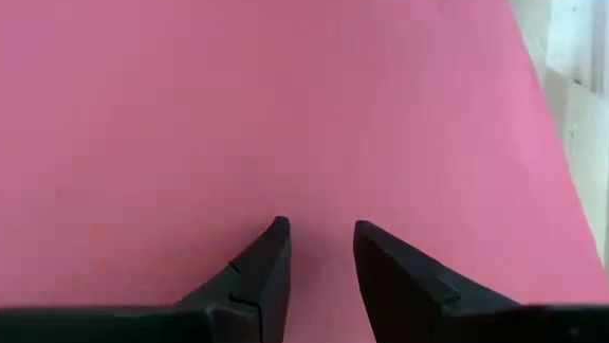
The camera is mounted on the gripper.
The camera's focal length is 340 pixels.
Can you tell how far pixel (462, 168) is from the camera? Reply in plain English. The distance between the camera and pixel (462, 168) comes out to 138 millimeters.
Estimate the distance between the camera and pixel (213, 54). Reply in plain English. Pixel (213, 54) sits 111 millimeters from the camera.
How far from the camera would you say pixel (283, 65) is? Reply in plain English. Pixel (283, 65) has a depth from the camera of 118 millimeters.
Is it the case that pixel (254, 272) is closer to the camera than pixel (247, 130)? Yes
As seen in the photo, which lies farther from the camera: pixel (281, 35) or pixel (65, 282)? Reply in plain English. When pixel (281, 35) and pixel (65, 282) are compared by camera distance, the farther is pixel (281, 35).
